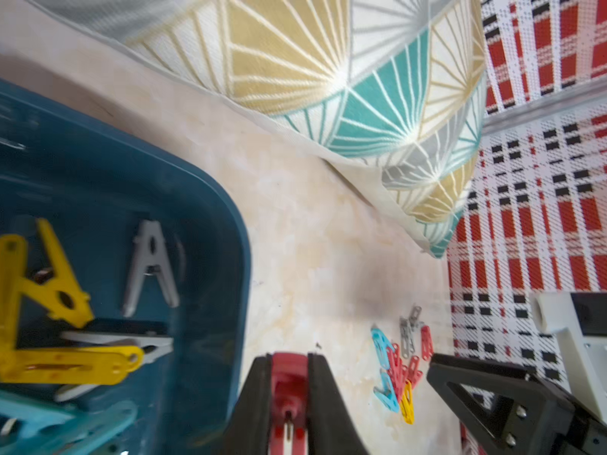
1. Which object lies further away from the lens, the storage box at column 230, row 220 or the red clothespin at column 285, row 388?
storage box
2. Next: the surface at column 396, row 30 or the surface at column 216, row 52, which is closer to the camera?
surface at column 216, row 52
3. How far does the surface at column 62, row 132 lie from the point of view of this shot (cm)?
9.9
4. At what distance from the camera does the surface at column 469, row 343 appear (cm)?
67.1
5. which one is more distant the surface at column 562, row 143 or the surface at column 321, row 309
surface at column 562, row 143
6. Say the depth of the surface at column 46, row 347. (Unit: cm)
12.2
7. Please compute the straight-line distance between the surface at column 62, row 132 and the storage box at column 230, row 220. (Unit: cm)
8.2
